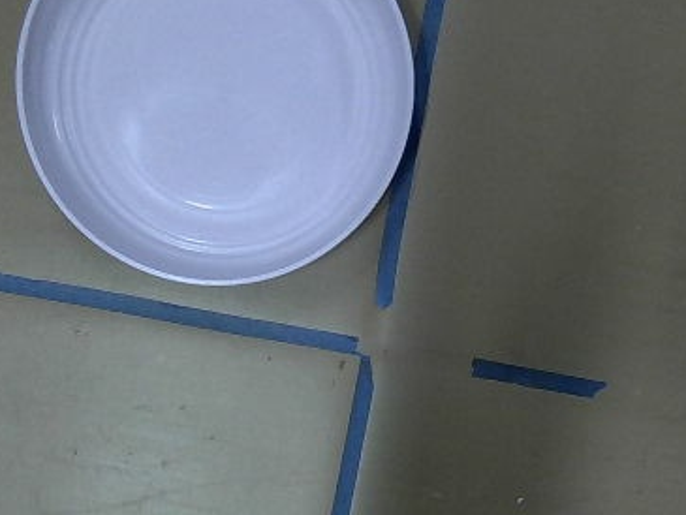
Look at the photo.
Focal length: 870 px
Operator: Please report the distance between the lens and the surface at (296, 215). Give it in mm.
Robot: 469 mm
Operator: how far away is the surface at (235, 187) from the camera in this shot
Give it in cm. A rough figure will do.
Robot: 47 cm
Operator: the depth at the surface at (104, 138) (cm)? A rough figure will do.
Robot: 48 cm
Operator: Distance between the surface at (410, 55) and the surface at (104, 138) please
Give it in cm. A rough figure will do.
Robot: 17 cm
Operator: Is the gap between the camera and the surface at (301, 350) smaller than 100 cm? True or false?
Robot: True
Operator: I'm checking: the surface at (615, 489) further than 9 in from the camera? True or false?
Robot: True
